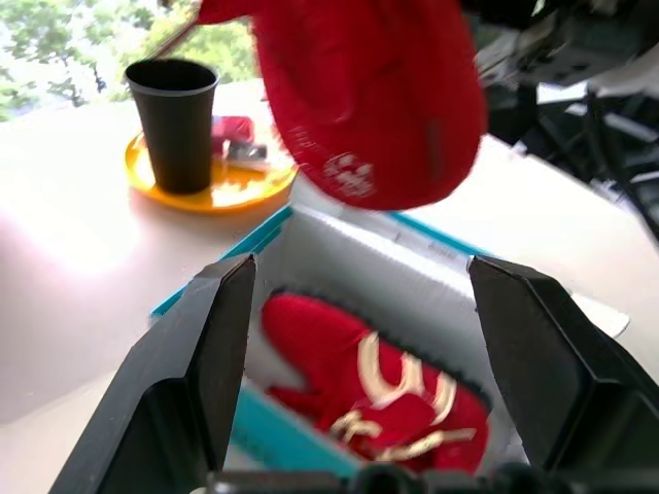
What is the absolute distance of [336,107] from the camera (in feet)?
0.331

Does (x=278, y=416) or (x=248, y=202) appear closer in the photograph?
(x=278, y=416)

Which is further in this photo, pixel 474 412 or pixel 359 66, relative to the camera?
pixel 474 412

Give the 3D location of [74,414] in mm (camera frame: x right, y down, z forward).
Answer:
(-157, 103, 249)

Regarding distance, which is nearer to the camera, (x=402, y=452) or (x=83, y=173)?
(x=402, y=452)

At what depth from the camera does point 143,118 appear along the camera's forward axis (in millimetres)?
351

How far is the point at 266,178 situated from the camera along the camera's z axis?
465mm

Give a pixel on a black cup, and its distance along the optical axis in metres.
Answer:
(176,124), 0.352 metres

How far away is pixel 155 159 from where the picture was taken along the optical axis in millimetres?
385

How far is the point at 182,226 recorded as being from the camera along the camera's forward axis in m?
0.392

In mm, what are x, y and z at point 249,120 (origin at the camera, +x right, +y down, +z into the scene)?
(-90, -148, 468)

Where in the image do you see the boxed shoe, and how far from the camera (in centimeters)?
(382, 391), 24.1 centimeters

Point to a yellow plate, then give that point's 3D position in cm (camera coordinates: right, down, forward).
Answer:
(221, 191), at (-11.3, -6.1, 43.5)

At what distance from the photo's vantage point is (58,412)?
0.817ft

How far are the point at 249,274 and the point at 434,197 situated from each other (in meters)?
0.054

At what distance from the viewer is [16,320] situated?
28.9 centimetres

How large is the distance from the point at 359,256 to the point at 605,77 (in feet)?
0.580

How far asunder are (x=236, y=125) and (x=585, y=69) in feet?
1.258

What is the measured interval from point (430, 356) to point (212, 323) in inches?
9.52

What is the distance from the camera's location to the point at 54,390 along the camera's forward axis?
25.8 cm
